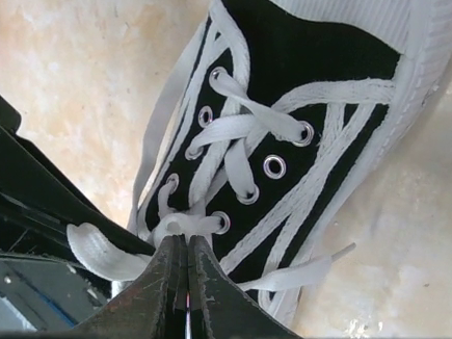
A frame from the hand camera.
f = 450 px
For the fingertips to be even with the shoe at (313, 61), the arm must advance 4.6 centimeters.
The horizontal offset in the image from the tool tip to the shoe is 4.2 centimeters to the right.
